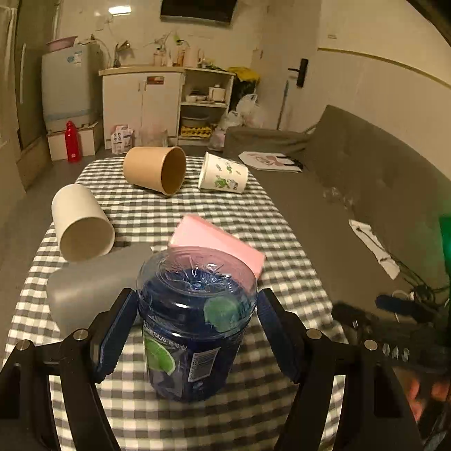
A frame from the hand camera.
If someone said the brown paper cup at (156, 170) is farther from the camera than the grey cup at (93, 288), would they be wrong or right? right
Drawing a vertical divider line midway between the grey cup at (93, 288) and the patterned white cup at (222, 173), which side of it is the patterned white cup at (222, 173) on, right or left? right
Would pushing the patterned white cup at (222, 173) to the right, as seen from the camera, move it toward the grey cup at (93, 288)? no
